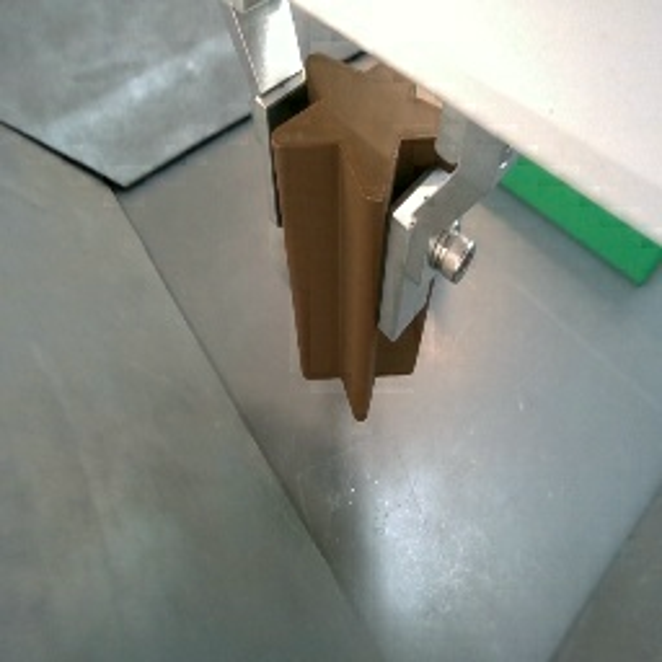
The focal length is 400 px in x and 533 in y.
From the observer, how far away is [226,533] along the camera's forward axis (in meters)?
0.23

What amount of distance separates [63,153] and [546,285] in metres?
0.51

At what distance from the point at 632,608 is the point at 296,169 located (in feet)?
0.85

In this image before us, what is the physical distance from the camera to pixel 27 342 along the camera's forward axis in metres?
0.24

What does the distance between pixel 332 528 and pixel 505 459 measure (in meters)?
0.13

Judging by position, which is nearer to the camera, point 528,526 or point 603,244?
point 528,526

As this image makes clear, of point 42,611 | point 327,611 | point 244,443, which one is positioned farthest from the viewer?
point 244,443

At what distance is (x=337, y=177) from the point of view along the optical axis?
0.12m

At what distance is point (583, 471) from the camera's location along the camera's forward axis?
0.922 feet

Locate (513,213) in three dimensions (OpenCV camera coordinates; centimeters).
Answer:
(19.2, -8.9, 40.6)

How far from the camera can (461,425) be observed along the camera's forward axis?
30.4 centimetres

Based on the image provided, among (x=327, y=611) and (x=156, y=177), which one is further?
(x=156, y=177)

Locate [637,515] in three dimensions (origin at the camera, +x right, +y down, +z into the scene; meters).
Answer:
(0.209, 0.093, 0.266)

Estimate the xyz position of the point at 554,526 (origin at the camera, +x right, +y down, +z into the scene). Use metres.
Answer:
(0.154, 0.098, 0.266)

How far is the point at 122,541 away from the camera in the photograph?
192 mm

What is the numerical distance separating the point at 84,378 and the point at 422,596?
0.23 meters

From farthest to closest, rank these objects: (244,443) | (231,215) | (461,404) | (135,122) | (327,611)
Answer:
(135,122) > (231,215) > (461,404) > (244,443) > (327,611)

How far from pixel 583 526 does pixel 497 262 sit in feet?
0.60

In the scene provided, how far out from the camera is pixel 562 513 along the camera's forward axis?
27.0 centimetres

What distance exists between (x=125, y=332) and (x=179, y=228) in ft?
0.51

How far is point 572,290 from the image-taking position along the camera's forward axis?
1.167 ft

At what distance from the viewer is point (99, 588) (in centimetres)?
17.3

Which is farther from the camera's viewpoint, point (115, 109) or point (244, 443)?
point (115, 109)
